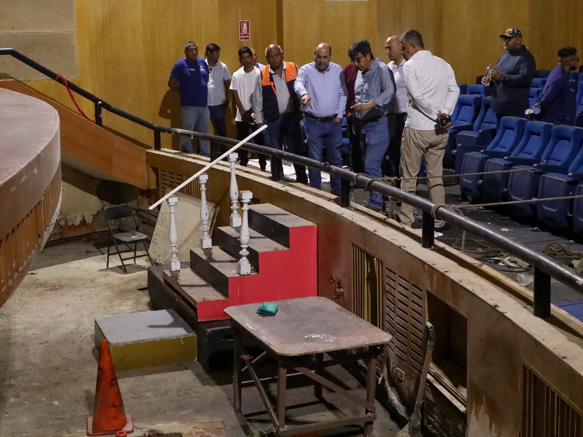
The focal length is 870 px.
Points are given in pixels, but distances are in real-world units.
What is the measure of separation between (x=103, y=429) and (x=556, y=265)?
304 centimetres

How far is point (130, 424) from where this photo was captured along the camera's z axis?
217 inches

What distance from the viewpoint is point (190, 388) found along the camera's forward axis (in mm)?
6201

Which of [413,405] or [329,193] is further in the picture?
[329,193]

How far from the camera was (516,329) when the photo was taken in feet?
13.2

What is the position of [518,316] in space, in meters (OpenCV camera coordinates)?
(1.05, 0.45, 4.11)

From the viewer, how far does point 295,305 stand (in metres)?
5.65

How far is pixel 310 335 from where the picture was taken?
502cm

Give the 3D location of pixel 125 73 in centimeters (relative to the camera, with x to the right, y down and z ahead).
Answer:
(-228, -199, 1171)

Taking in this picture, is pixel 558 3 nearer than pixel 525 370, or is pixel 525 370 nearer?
pixel 525 370

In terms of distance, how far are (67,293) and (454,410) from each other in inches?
196

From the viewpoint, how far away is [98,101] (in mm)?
10476

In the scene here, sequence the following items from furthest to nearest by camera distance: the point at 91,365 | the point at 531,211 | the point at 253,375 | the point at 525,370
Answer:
the point at 531,211
the point at 91,365
the point at 253,375
the point at 525,370

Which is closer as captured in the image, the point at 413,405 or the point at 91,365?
the point at 413,405

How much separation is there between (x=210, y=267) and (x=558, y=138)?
3777 millimetres

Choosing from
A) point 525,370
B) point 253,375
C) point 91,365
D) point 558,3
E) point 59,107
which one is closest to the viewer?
point 525,370

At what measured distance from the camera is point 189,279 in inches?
285

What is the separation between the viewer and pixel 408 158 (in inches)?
282

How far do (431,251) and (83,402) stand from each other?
2.61 meters

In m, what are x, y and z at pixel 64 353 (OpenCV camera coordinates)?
(-1.84, 1.09, 6.99)

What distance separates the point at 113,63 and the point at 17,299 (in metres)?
4.18

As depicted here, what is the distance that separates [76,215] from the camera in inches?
444

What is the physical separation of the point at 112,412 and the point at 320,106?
12.3 feet
